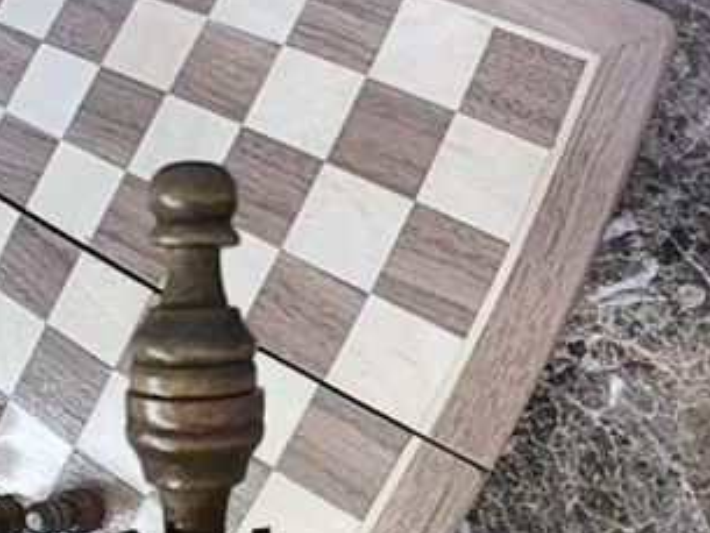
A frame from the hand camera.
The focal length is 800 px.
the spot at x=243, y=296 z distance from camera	240 millimeters
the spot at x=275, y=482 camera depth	228 millimeters
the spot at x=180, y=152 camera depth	252 millimeters
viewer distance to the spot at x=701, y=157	240 millimeters
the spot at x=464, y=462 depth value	218 millimeters
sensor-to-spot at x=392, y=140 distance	238 millimeters
